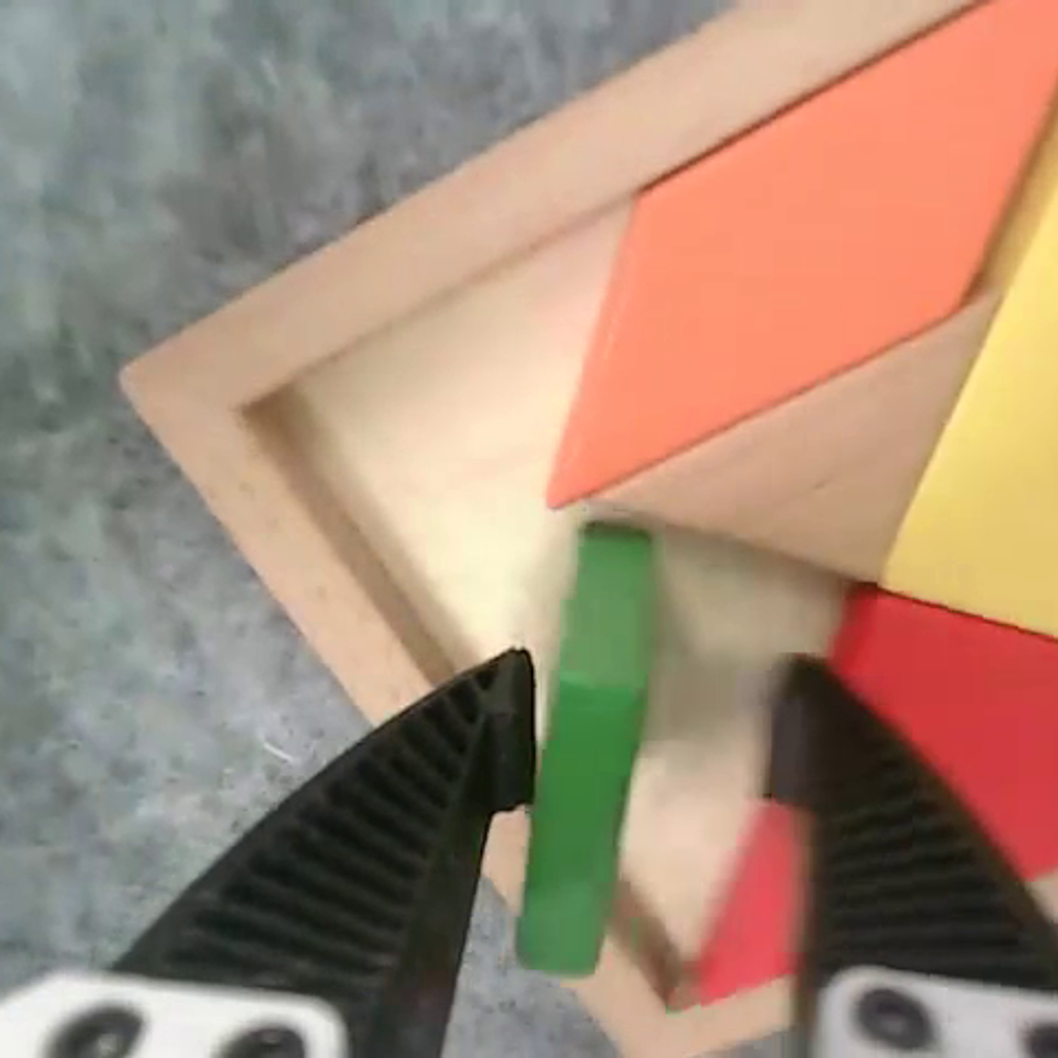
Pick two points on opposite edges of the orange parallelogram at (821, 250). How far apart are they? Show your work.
Physical size ~ 2.6 cm
Edges: (753, 130), (878, 351)
Size in the image = sqrt((878 - 753)**2 + (351 - 130)**2) = 254 px
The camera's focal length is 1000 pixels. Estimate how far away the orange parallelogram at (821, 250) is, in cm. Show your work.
Depth = focal length * physical size / size in the image = 1000 * 2.6 / 254 = 10.2 cm
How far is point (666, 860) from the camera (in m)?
0.140
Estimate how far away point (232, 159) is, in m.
0.107
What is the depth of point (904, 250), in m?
0.104
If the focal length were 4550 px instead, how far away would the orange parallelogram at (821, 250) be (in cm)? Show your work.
Depth = focal length * physical size / size in the image = 4550 * 2.6 / 254 = 46.6 cm
